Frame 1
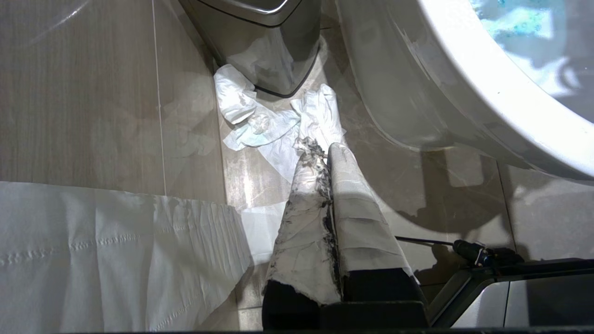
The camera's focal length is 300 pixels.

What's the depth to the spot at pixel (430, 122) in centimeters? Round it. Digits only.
57
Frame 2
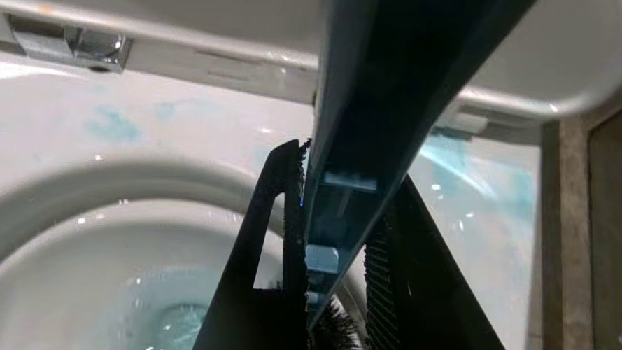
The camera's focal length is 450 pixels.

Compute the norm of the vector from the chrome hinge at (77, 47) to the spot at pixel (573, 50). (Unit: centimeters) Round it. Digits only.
25
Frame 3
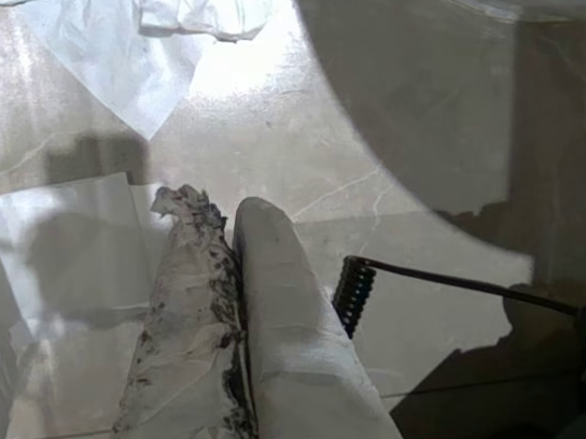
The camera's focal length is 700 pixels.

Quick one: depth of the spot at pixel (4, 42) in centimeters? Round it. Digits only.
51
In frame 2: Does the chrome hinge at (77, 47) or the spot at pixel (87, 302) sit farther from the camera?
spot at pixel (87, 302)
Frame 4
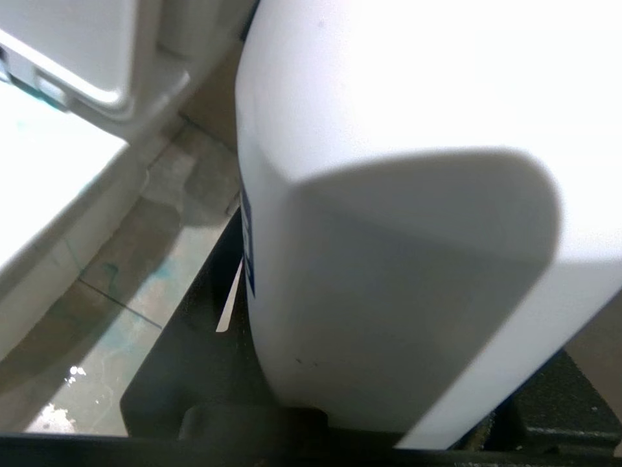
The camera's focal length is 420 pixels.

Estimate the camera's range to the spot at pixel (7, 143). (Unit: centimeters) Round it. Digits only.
29
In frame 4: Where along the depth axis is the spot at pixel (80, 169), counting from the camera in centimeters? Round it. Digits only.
31
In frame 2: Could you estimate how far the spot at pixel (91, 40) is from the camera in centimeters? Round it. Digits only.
24
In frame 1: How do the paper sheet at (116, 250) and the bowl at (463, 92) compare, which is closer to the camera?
paper sheet
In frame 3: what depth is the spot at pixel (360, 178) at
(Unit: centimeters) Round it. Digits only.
58
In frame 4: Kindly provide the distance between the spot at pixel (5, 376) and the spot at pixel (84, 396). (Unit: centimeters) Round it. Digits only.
11
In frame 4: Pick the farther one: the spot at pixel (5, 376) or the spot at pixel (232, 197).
spot at pixel (232, 197)
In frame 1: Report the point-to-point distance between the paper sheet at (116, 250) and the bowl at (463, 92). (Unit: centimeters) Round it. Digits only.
31
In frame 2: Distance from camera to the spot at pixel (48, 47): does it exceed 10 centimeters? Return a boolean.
true
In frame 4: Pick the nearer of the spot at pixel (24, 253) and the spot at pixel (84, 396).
spot at pixel (24, 253)
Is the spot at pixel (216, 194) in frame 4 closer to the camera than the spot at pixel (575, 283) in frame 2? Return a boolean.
false
